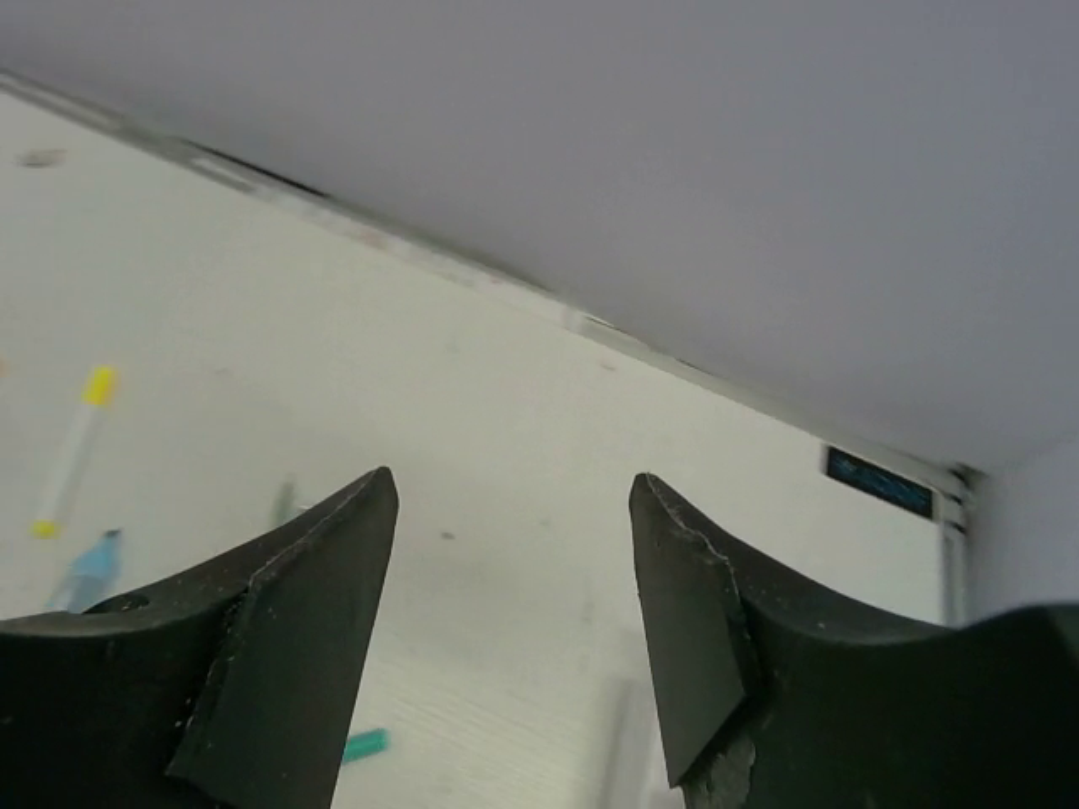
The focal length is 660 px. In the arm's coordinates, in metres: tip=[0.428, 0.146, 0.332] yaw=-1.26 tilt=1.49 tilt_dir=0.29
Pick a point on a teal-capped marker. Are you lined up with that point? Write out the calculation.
Teal-capped marker: pixel (368, 742)
Going straight down, the gripper lands at: (421, 724)
Offset right in the picture ~ -0.031 m
Offset up in the picture ~ -0.011 m
Picture right, in the arm's axes = (cos(yaw), sin(yaw)) = (cos(-1.26), sin(-1.26)) = (0.306, -0.952)
Picture up, in the arm's axes = (-sin(yaw), cos(yaw)) = (0.952, 0.306)
Move = offset right * picture right + offset up * picture up = -0.031 * (0.306, -0.952) + (-0.011) * (0.952, 0.306) = (-0.020, 0.026) m
Target = tip + move = (0.428, 0.146) + (-0.020, 0.026) = (0.408, 0.172) m
Length of the move = sqrt((-0.020)**2 + 0.026**2) = 0.033 m
Lined up (within 0.02 m)? 0.033 >= 0.02, so no
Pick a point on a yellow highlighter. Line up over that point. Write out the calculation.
Yellow highlighter: pixel (98, 388)
Going straight down, the gripper lands at: (421, 724)
Offset right in the picture ~ -0.248 m
Offset up in the picture ~ 0.203 m
Picture right, in the arm's axes = (cos(yaw), sin(yaw)) = (cos(-1.26), sin(-1.26)) = (0.306, -0.952)
Picture up, in the arm's axes = (-sin(yaw), cos(yaw)) = (0.952, 0.306)
Move = offset right * picture right + offset up * picture up = -0.248 * (0.306, -0.952) + 0.203 * (0.952, 0.306) = (0.117, 0.298) m
Target = tip + move = (0.428, 0.146) + (0.117, 0.298) = (0.545, 0.444) m
Length of the move = sqrt(0.117**2 + 0.298**2) = 0.320 m
Already lined up (within 0.02 m)? 0.320 >= 0.02, so no
